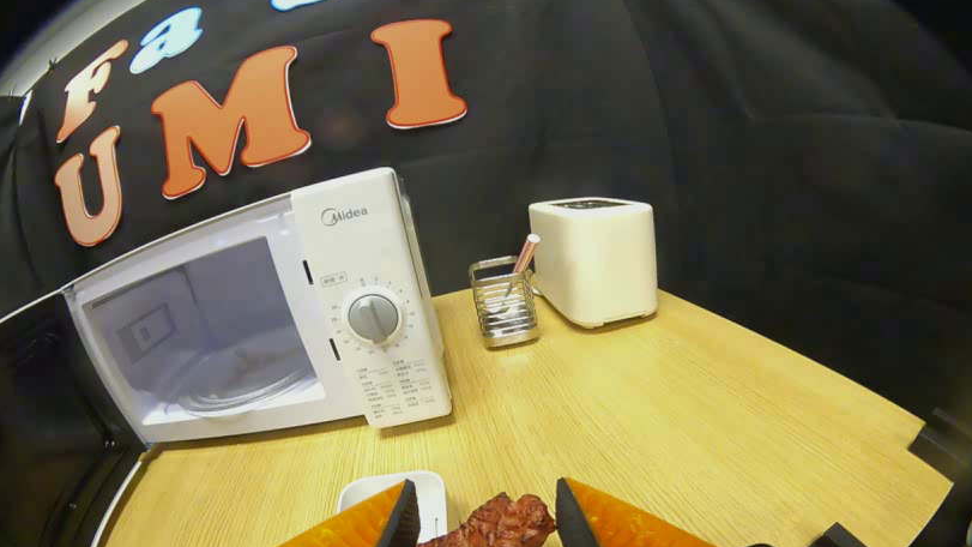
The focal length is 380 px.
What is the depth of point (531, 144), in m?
0.662
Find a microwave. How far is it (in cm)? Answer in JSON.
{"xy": [363, 298], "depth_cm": 27.7}
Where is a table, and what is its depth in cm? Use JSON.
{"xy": [669, 406], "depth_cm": 29.8}
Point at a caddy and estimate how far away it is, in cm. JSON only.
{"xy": [503, 301], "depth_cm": 48.7}
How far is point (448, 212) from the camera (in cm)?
69.1
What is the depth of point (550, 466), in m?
0.266
